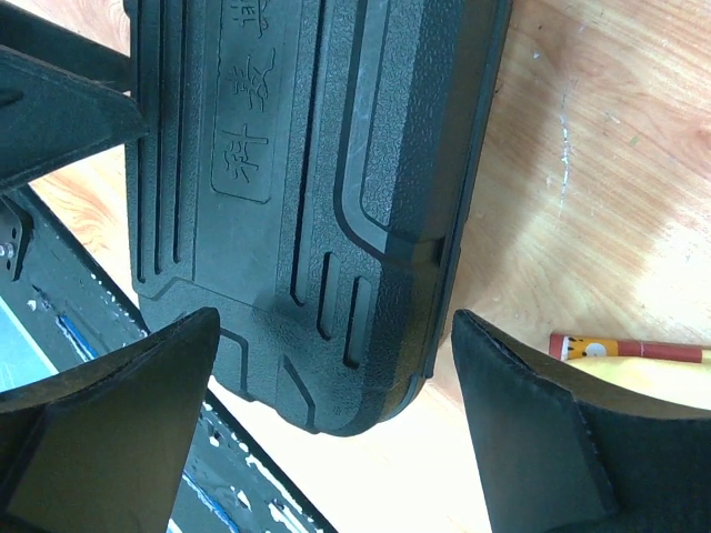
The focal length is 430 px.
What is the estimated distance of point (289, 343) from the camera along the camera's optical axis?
0.155m

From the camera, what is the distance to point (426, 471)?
215mm

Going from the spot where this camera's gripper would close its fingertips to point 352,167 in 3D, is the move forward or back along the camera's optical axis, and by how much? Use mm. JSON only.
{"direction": "back", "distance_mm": 20}

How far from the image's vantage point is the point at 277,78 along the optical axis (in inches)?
5.41

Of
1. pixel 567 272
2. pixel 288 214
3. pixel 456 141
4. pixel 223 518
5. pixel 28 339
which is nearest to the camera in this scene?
pixel 456 141

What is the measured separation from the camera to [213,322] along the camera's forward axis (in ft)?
0.476

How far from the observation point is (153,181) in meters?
0.175

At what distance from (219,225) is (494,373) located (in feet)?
0.358

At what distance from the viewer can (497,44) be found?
0.442 feet

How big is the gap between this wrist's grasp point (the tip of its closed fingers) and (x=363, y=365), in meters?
0.019

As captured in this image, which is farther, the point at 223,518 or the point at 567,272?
the point at 223,518

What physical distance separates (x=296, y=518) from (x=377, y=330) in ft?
0.648

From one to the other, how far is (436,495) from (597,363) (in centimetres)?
10.9

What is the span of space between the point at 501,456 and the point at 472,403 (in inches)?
0.95

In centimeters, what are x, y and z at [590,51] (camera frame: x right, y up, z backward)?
(8.4, 7.5, -15.0)

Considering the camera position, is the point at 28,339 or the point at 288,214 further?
the point at 28,339

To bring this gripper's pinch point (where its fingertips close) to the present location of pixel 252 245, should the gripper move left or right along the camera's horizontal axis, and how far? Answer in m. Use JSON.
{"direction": "left", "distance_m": 0.029}

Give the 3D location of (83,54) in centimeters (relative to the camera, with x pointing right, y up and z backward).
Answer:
(-12.2, 9.5, -19.5)

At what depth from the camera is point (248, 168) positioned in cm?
15.0

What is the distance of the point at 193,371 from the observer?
0.415ft

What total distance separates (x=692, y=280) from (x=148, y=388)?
0.173m

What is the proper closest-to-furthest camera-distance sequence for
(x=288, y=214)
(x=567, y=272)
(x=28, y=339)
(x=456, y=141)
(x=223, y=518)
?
(x=456, y=141)
(x=288, y=214)
(x=567, y=272)
(x=223, y=518)
(x=28, y=339)

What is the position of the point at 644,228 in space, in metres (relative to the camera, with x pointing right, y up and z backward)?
(0.104, 0.013, -0.152)

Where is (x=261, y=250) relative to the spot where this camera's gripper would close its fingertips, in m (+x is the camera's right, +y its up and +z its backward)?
(-0.026, 0.024, -0.004)

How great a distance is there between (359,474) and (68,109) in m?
0.216

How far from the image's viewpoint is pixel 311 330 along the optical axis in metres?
0.148
